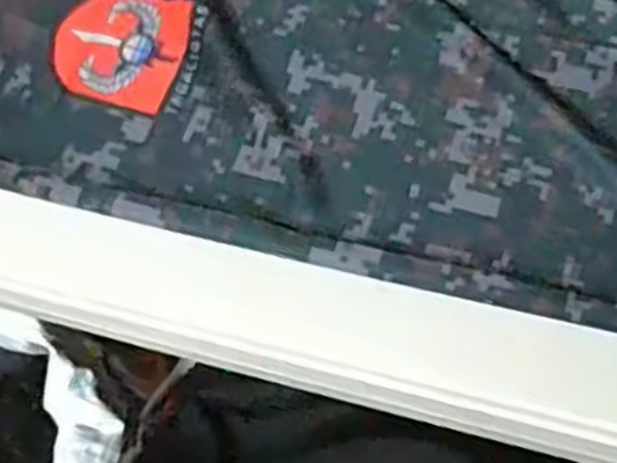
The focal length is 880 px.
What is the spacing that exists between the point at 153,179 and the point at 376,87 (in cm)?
10.9

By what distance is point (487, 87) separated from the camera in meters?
0.39

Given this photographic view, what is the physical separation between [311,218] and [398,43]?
0.318 ft

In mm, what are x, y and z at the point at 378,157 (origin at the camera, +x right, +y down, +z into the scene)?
(32, -33, 391)

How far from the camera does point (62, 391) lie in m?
0.69

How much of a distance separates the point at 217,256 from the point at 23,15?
0.18 metres

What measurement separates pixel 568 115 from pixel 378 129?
0.09 m

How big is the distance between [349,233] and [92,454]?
0.37 m

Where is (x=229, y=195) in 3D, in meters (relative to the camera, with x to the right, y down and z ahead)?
(-0.033, -0.016, 0.390)

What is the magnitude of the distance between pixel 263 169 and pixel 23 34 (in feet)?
0.47

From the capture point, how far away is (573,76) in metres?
0.39

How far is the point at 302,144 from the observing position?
0.40m

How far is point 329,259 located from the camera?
0.37m

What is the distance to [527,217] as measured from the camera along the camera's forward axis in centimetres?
37.1

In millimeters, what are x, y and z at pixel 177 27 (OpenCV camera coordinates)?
(-61, -98, 424)

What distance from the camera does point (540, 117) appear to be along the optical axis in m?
0.39

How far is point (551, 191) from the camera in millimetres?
374

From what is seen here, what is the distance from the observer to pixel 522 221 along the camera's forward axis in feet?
1.22
